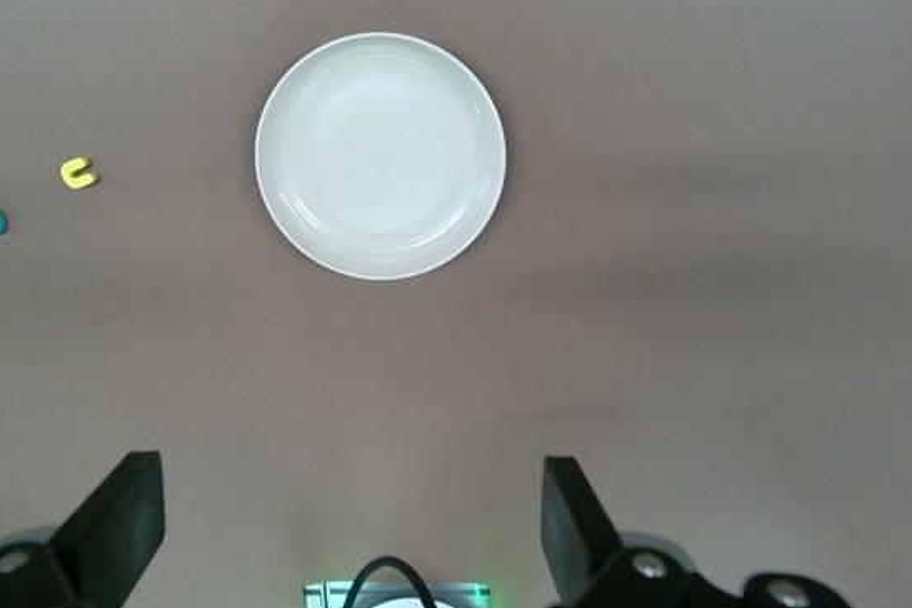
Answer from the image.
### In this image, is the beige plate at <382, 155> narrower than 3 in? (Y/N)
N

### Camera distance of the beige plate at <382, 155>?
20.9 in.

